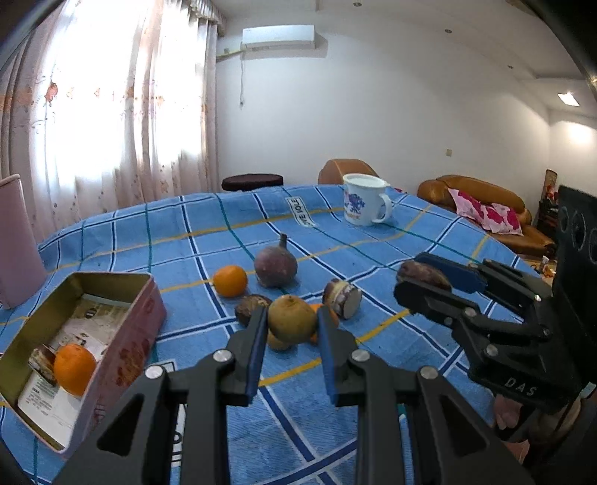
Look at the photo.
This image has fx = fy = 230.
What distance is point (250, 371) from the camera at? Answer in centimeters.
The estimated depth of point (250, 371) from the camera is 7.3 cm.

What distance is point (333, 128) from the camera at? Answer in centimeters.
The estimated depth of point (333, 128) from the camera is 219.3 cm.

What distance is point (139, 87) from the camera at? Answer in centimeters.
The estimated depth of point (139, 87) from the camera is 89.7 cm.

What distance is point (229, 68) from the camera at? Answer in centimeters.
The estimated depth of point (229, 68) from the camera is 187.7 cm.

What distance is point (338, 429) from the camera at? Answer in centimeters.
The estimated depth of point (338, 429) from the camera is 11.7 cm.

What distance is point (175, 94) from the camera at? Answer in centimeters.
The estimated depth of point (175, 94) from the camera is 135.1 cm.

